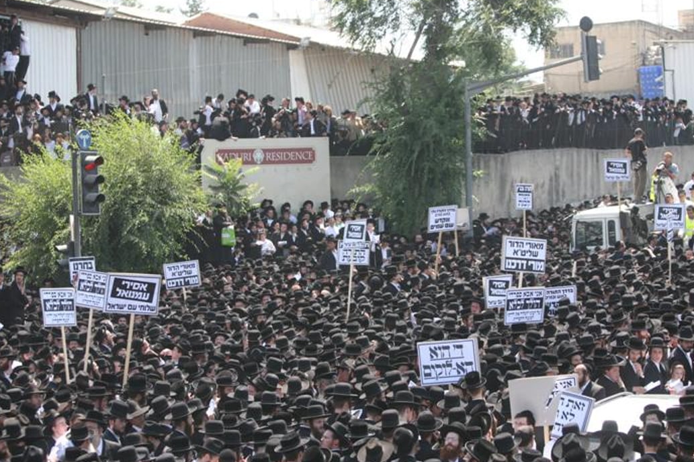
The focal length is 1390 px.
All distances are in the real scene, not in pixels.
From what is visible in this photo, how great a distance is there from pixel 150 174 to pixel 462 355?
1425 centimetres

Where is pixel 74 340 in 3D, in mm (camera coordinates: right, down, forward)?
(-3939, 1577, 20060)

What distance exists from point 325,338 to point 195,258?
37.7 feet

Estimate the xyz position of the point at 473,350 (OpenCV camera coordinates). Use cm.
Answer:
(139, 131, 1516)

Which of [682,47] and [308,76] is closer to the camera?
[308,76]

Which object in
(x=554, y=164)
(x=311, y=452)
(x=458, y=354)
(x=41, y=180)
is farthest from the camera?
(x=554, y=164)

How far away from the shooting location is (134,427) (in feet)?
45.7

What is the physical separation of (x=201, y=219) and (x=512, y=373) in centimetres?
1530

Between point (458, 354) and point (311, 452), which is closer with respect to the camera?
point (311, 452)

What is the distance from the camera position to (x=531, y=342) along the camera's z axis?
16896 mm

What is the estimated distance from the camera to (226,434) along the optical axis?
12.4 meters

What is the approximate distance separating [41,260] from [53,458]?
14758mm

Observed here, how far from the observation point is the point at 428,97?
35593mm

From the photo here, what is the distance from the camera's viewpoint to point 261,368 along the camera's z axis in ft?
54.9

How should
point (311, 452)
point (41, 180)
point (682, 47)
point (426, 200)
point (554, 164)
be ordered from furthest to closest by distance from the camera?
point (682, 47), point (554, 164), point (426, 200), point (41, 180), point (311, 452)

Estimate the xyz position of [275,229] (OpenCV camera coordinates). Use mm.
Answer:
(-1534, -22, 29906)

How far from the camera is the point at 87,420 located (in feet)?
43.9

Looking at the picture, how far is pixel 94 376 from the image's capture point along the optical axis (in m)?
17.9

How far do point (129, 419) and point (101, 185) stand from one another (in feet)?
46.1

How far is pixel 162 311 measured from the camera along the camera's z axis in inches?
890

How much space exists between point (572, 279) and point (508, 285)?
263cm

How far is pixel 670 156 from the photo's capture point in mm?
28652
